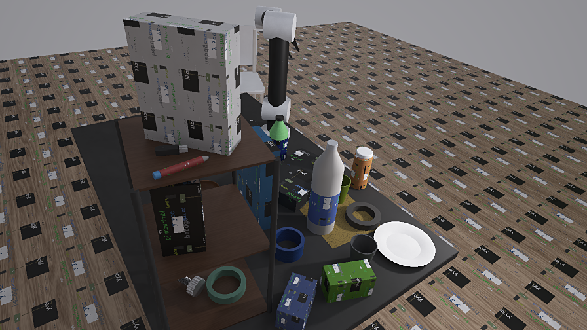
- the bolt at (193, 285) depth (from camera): 89.3 centimetres.
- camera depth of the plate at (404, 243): 112.0 centimetres.
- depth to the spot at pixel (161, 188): 63.5 centimetres.
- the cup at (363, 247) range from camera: 104.9 centimetres.
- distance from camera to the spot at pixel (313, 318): 89.6 centimetres.
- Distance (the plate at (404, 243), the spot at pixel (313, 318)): 39.3 centimetres.
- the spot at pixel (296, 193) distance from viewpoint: 120.8 centimetres.
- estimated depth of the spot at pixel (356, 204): 122.6 centimetres.
